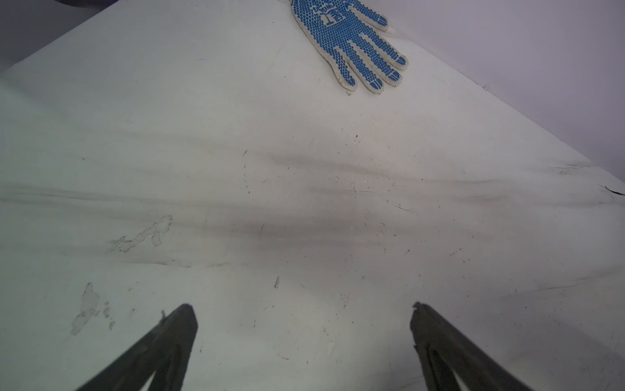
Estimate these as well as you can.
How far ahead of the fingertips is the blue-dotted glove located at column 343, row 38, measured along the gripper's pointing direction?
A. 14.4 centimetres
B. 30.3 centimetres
B
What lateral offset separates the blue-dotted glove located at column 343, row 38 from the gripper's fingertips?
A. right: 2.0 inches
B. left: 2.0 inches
A
